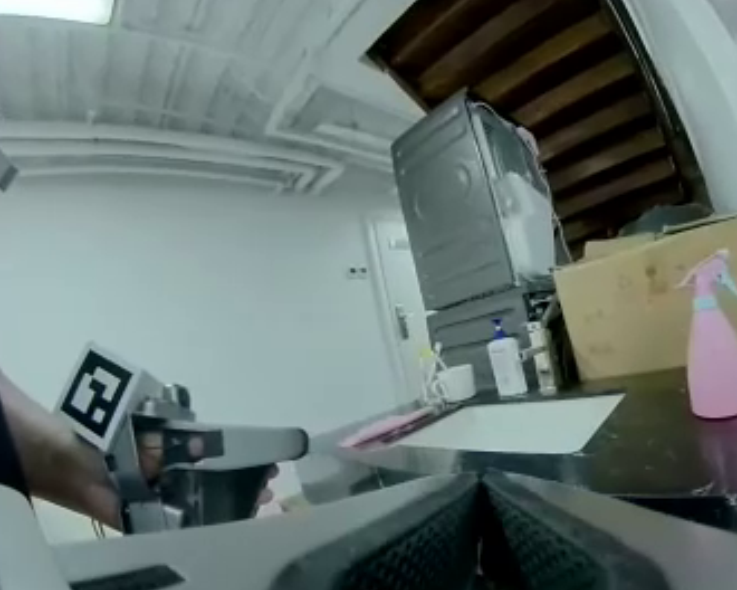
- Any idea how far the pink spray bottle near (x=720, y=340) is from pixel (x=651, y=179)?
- 224 centimeters
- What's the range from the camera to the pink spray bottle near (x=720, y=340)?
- 25 centimeters
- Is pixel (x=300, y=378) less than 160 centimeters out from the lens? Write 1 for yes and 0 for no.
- 0
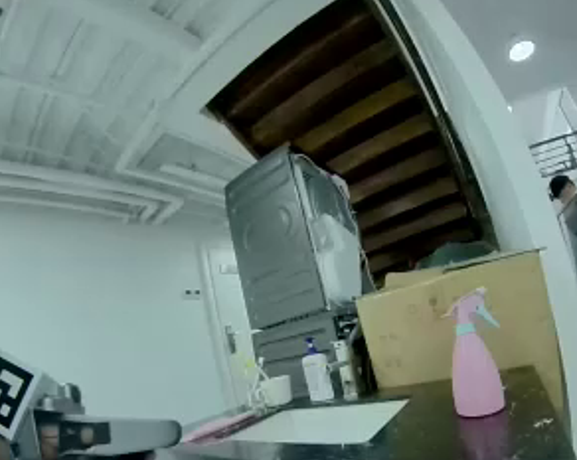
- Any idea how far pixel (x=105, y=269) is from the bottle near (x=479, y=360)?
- 279 centimeters
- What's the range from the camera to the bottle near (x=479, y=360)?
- 38 centimeters
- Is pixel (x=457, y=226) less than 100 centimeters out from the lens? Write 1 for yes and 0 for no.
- 0
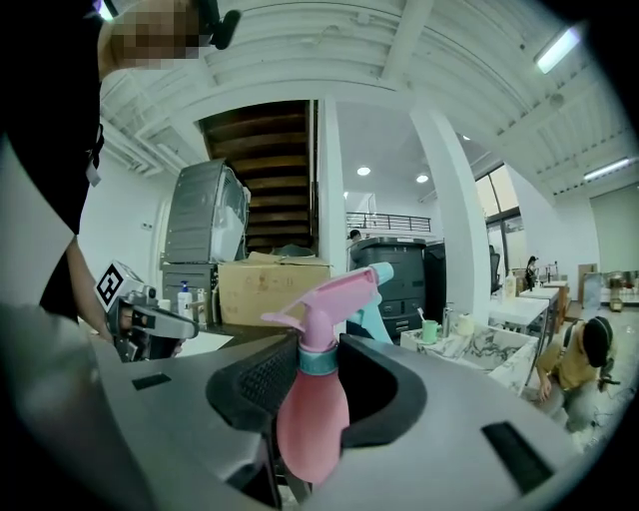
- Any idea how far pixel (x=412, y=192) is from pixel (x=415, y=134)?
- 202 centimeters
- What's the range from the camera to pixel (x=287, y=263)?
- 63 centimeters
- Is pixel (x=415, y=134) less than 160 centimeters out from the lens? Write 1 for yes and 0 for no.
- 0
